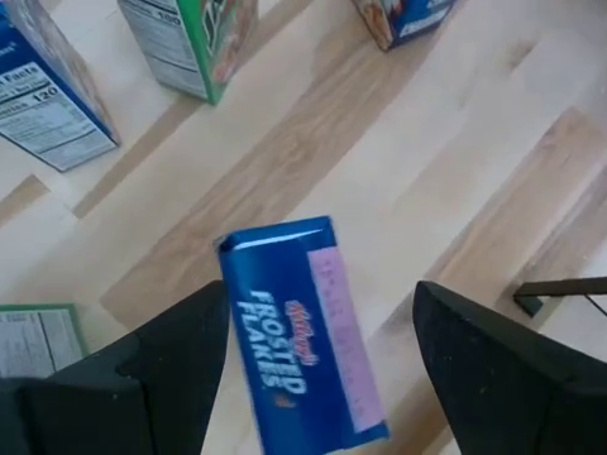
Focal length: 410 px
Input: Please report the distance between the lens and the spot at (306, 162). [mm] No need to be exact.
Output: approximately 265 mm
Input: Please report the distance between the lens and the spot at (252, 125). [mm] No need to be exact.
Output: approximately 266 mm
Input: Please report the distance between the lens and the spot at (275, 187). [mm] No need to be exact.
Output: approximately 260 mm
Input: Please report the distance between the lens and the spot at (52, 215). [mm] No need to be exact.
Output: approximately 242 mm
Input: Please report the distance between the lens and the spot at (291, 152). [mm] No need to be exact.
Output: approximately 265 mm
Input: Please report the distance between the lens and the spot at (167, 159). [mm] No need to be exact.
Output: approximately 256 mm
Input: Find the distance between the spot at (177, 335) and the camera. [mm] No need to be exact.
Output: approximately 71 mm
